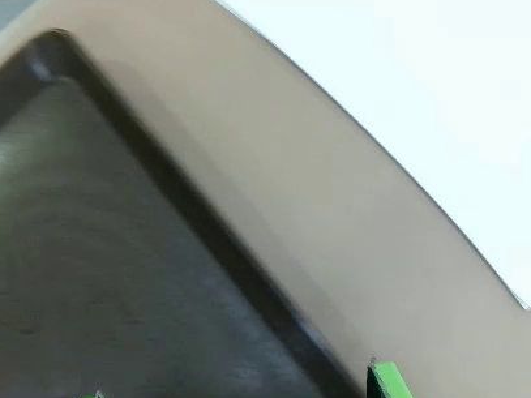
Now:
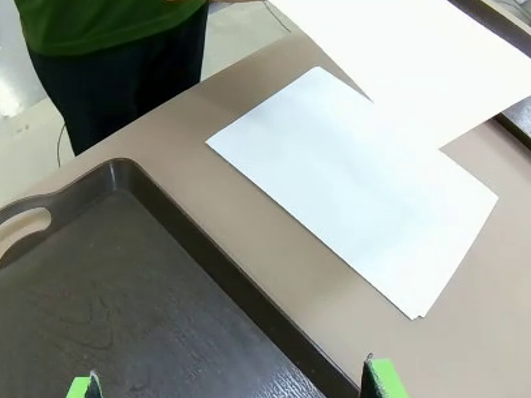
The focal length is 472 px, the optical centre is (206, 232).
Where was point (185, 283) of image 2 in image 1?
[144, 232]
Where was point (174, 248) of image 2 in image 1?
[130, 170]
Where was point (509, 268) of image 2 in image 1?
out of view
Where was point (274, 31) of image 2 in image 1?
out of view
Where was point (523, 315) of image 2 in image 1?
out of view
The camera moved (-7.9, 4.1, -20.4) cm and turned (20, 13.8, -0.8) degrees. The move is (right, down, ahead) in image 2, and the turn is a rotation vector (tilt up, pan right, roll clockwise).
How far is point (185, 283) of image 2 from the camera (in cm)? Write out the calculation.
In image 1: (144, 232)
Lens distortion: small
With the camera's turn undone = (144, 232) rotated by (-20, -13.8, 0.8) degrees = (11, 409)
Shift in x = 11 − 185 = -174 px
Pixels from centre = 11 − 206 = -195 px
Depth = (focal length × move right − pixels from centre × move ahead) ÷ shift = (472 × (-7.9) − (-195) × (-20.4)) ÷ (-174) = (-3728.8 − 3978) ÷ (-174) = -7706.8 ÷ (-174) = 44.3 cm
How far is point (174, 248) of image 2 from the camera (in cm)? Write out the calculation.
In image 1: (130, 170)
Lens distortion: small
With the camera's turn undone = (130, 170) rotated by (-20, -13.8, 0.8) degrees = (3, 337)
Shift in x = 3 − 174 = -171 px
Pixels from centre = 3 − 206 = -203 px
Depth = (focal length × move right − pixels from centre × move ahead) ÷ shift = (472 × (-7.9) − (-203) × (-20.4)) ÷ (-171) = (-3728.8 − 4141.2) ÷ (-171) = -7870 ÷ (-171) = 46.0 cm
